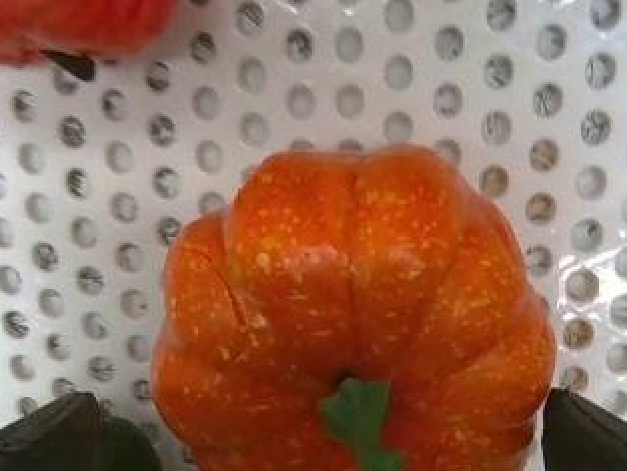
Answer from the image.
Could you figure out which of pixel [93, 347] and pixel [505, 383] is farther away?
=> pixel [93, 347]
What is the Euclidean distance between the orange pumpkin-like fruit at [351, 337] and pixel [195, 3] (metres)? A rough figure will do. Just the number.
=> 0.09
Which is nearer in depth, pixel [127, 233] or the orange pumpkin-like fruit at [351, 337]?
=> orange pumpkin-like fruit at [351, 337]
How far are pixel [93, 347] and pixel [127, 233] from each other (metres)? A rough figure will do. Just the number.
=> 0.03
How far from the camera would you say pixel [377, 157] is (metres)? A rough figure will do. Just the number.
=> 0.14
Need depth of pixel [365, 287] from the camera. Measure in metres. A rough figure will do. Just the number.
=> 0.12
